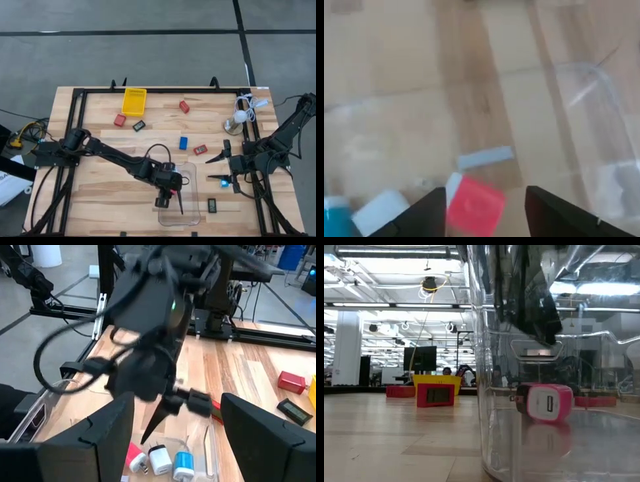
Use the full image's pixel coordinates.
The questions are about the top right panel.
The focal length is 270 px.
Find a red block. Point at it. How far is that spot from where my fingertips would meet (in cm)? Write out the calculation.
Where the fingertips would meet: pixel (490, 198), depth ≈ 11.0 cm
Red block: pixel (476, 206), depth ≈ 14.8 cm
Forward = object depth - fingertip depth = 14.8 - 11.0 = 3.8 cm
Right of the fingertips ≈ -0.4 cm
Down from the fingertips ≈ 1.1 cm
Straight-line distance = √(forward² + right² + down²) = √(3.8² + (-0.4)² + 1.1²) = 4.0 cm
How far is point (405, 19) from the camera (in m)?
0.205
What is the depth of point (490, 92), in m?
0.198
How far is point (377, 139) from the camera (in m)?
0.184
